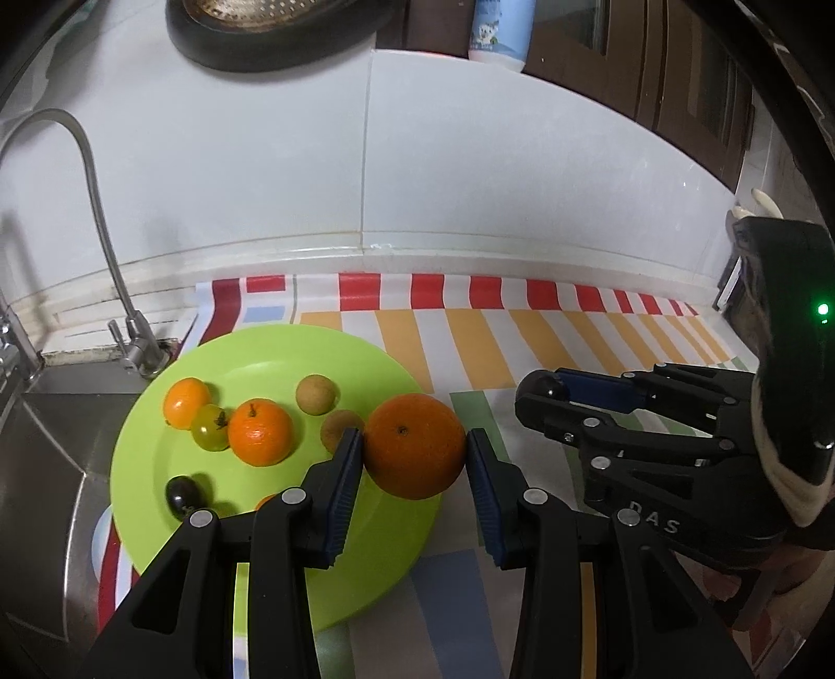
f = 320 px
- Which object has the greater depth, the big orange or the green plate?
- The green plate.
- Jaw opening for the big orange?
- 1.4 inches.
